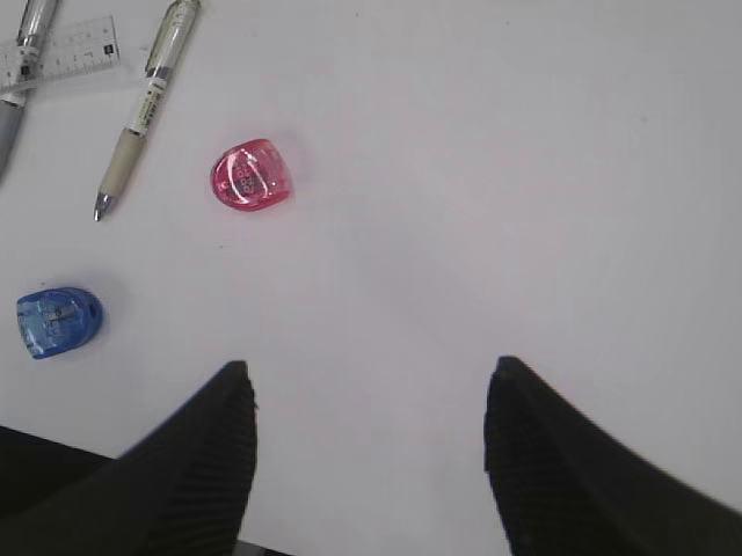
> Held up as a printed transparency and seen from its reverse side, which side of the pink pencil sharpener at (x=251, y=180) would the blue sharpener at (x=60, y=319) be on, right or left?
right
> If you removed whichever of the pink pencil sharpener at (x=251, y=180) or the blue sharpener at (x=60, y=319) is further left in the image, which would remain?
the pink pencil sharpener
